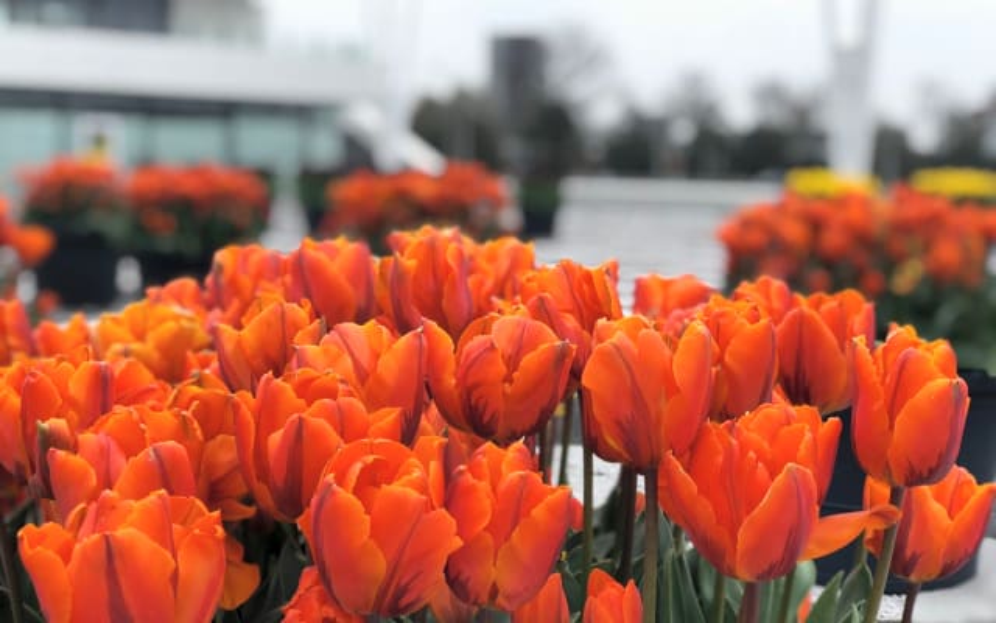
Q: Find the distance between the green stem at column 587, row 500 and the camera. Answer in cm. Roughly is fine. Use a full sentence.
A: The distance from the camera to the green stem at column 587, row 500 is 111 cm.
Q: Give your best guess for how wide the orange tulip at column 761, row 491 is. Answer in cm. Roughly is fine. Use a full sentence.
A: The real width of the orange tulip at column 761, row 491 is roughly 10 cm.
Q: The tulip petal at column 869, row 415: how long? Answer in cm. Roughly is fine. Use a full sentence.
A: The span of the tulip petal at column 869, row 415 along its longest direction is 6 cm.
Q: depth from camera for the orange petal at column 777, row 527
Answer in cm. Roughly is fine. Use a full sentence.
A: Relative to the camera, the orange petal at column 777, row 527 sits at a depth of 94 cm.
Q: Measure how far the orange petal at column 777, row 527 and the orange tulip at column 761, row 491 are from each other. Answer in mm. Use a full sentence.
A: A string stretched from the orange petal at column 777, row 527 to the orange tulip at column 761, row 491 would measure 18 mm.
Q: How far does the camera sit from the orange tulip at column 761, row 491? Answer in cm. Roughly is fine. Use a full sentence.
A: The orange tulip at column 761, row 491 is at a depth of 95 cm.
